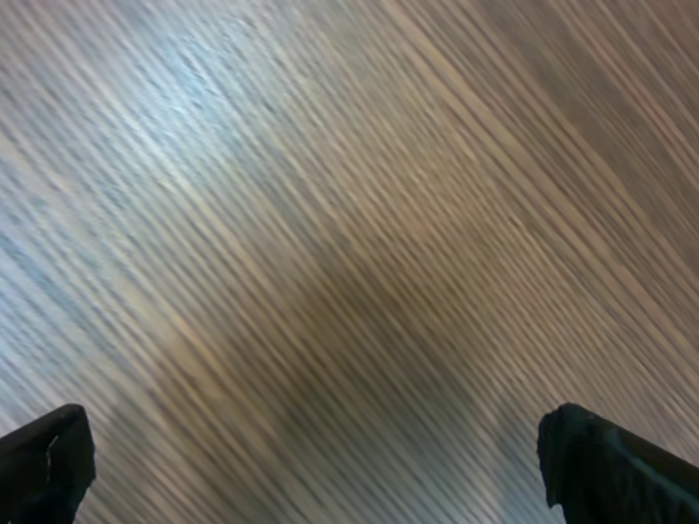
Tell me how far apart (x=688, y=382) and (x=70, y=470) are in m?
0.163

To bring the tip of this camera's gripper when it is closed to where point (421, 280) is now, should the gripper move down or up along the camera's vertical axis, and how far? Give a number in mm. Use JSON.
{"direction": "up", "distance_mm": 29}

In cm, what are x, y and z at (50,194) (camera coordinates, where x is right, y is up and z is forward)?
(-7.3, 1.7, 11.1)

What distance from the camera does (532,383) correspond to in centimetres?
13.6

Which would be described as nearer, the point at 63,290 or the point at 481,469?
the point at 63,290

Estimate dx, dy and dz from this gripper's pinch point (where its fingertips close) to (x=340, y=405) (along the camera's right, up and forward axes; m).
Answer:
(0.003, -0.004, 0.031)

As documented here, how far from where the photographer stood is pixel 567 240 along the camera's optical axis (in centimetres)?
13.5

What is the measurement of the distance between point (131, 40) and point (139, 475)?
0.110m

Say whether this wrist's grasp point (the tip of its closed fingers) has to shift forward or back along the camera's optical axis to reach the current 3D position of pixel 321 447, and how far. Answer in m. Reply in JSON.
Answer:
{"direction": "forward", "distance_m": 0.031}

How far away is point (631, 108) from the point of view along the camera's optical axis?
0.136m

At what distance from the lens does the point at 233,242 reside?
0.393ft

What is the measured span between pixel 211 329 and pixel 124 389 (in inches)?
1.05

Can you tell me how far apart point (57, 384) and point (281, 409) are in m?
0.057

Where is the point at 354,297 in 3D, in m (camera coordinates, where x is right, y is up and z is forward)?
(0.001, -0.009, 0.126)

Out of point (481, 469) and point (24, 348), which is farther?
point (481, 469)

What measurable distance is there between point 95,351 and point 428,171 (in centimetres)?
9.8

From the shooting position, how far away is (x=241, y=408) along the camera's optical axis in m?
0.122

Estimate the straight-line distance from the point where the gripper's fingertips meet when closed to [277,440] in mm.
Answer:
35

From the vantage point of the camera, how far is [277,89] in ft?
0.393

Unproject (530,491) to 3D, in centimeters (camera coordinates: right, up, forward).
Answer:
(5.2, -6.6, 13.7)

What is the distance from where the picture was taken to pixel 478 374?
0.435ft

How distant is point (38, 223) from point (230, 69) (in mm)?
61

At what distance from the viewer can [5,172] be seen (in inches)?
4.31

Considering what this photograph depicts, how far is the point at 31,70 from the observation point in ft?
0.359
